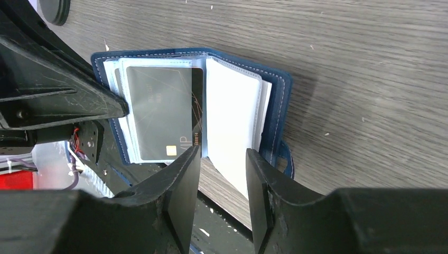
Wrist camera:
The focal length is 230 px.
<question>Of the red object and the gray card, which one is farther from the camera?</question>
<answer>The red object</answer>
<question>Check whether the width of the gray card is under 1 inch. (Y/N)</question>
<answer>N</answer>
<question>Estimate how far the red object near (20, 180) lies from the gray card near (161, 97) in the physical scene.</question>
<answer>28.8 inches</answer>
